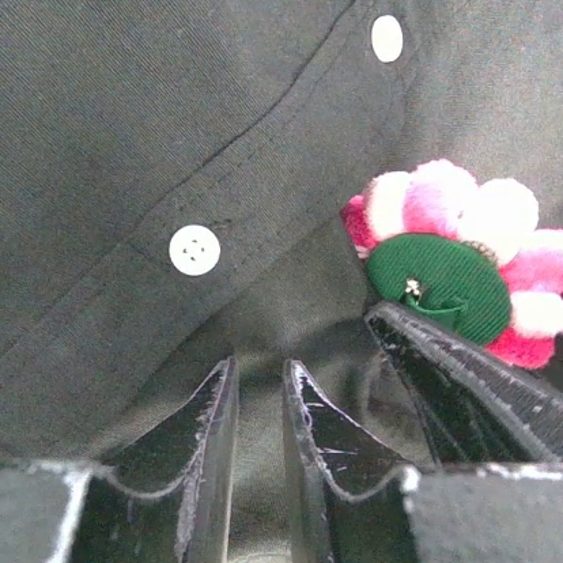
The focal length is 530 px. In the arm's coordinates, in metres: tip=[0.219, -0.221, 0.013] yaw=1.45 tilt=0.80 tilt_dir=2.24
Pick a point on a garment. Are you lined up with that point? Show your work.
Garment: pixel (30, 132)
Where the gripper would land, going straight down: (256, 373)
Error right in the picture ≈ -0.051 m
Error up in the picture ≈ 0.065 m
Picture right, in the arm's axes = (cos(yaw), sin(yaw)) = (cos(1.45), sin(1.45)) = (0.121, 0.993)
Picture up, in the arm's axes = (-sin(yaw), cos(yaw)) = (-0.993, 0.121)
Move = error right × picture right + error up × picture up = -0.051 × (0.121, 0.993) + 0.065 × (-0.993, 0.121) = (-0.071, -0.043) m
Goal = tip + move = (0.219, -0.221) + (-0.071, -0.043) = (0.148, -0.264) m
Length of the move = √((-0.071)² + (-0.043)²) = 0.083 m
Lined up (within 0.02 m)? 0.083 ≥ 0.02, so no
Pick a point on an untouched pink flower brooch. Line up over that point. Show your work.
Untouched pink flower brooch: pixel (453, 248)
Where the gripper would land, going straight down: (256, 373)
Error right in the picture ≈ 0.037 m
Error up in the picture ≈ 0.037 m
Picture right, in the arm's axes = (cos(yaw), sin(yaw)) = (cos(1.45), sin(1.45)) = (0.121, 0.993)
Picture up, in the arm's axes = (-sin(yaw), cos(yaw)) = (-0.993, 0.121)
Move = error right × picture right + error up × picture up = 0.037 × (0.121, 0.993) + 0.037 × (-0.993, 0.121) = (-0.032, 0.041) m
Goal = tip + move = (0.219, -0.221) + (-0.032, 0.041) = (0.187, -0.180) m
Length of the move = √((-0.032)² + 0.041²) = 0.052 m
Lined up before moving (within 0.02 m)? 0.052 ≥ 0.02, so no
